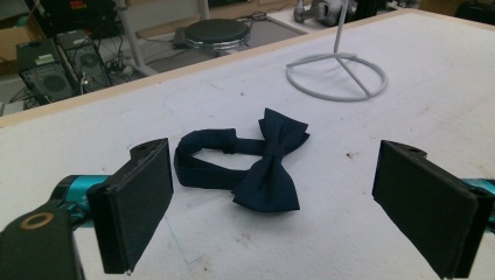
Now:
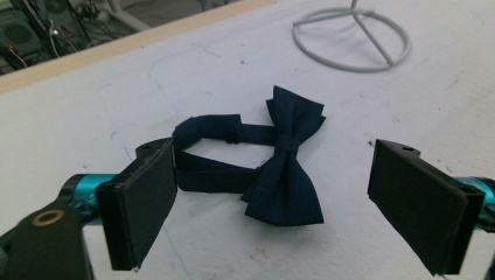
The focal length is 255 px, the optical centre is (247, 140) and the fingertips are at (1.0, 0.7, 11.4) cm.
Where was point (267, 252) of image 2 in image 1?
[252, 237]
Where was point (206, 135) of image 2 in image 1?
[206, 146]
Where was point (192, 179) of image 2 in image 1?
[190, 175]
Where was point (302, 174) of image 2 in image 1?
[284, 172]
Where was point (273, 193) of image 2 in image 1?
[258, 186]
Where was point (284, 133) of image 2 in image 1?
[271, 142]
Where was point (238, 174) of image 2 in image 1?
[230, 172]
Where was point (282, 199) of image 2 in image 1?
[266, 191]
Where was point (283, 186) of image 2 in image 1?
[267, 182]
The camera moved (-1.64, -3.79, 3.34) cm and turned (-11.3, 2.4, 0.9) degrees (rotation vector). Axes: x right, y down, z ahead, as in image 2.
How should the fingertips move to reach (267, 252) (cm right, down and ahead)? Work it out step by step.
Match in image 1: (252, 237)
Lens distortion: small
With the camera's turn undone = (252, 237) rotated by (11.3, -2.4, -0.9) degrees = (242, 183)
Shift in y = 183 − 252 = -69 px
Pixels from centre = 183 − 140 = 43 px
Depth = (focal length × move down − pixels from centre × move ahead) ÷ shift = (255 × (-3.79) − 43 × 3.34) ÷ (-69) = (-966.45 − 143.62) ÷ (-69) = -1110.07 ÷ (-69) = 16.1 cm
Right of the camera = (x − centre x) × depth ÷ focal length = (267 − 247) × 16.1 ÷ 255 = 1.3 cm
Down from the camera = (y − centre y) × depth ÷ focal length = (252 − 140) × 16.1 ÷ 255 = 7.1 cm
From the fingertips = (right, down, depth) − fingertips = (1.3, 7.1, 16.1) − (1.0, 0.7, 11.4) = (0.3, 6.4, 4.7) cm
Between the fingers? no
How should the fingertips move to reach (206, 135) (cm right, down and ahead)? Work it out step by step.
Match in image 1: (206, 146)
Lens distortion: small
With the camera's turn undone = (206, 146) rotated by (11.3, -2.4, -0.9) degrees = (194, 96)
Shift in y = 96 − 135 = -39 px
Pixels from centre = 96 − 140 = -44 px
Depth = (focal length × move down − pixels from centre × move ahead) ÷ shift = (255 × (-3.79) − (-44) × 3.34) ÷ (-39) = (-966.45 − (-146.96)) ÷ (-39) = -819.49 ÷ (-39) = 21.0 cm
Right of the camera = (x − centre x) × depth ÷ focal length = (206 − 247) × 21.0 ÷ 255 = -3.4 cm
Down from the camera = (y − centre y) × depth ÷ focal length = (135 − 140) × 21.0 ÷ 255 = -0.4 cm
From the fingertips = (right, down, depth) − fingertips = (-3.4, -0.4, 21.0) − (1.0, 0.7, 11.4) = (-4.4, -1.1, 9.6) cm
Between the fingers? no
